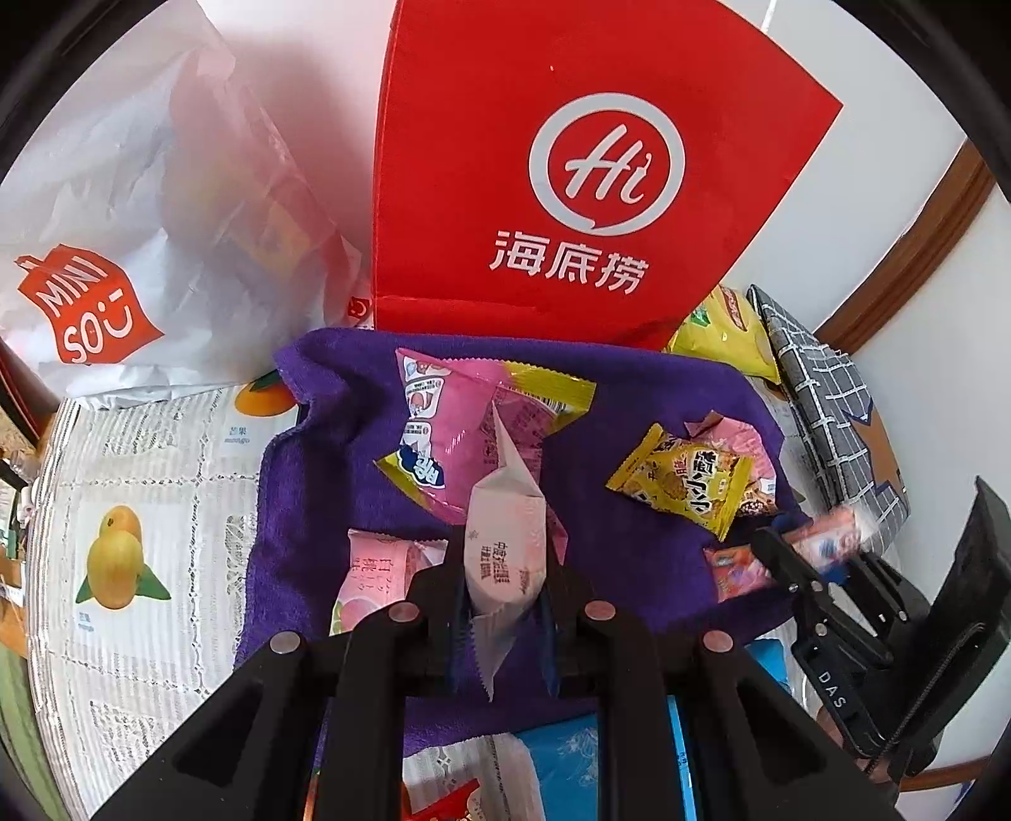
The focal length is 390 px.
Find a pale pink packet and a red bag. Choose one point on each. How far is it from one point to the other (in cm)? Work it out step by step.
Pale pink packet: pixel (503, 556), depth ≈ 9.1 cm
Red bag: pixel (569, 158), depth ≈ 14.8 cm
Gap across the image ≈ 16.6 cm
Depth gap = 14.8 - 9.1 = 5.7 cm
Total distance = √(gap across the image² + depth gap²) = √(16.6² + 5.7²) = 17.6 cm
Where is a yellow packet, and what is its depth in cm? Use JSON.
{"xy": [685, 490], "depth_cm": 21.2}
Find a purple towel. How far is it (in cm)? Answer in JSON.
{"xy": [328, 405], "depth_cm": 17.4}
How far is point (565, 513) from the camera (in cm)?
22.0
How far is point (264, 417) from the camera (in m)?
0.206
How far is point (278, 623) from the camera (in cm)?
12.6
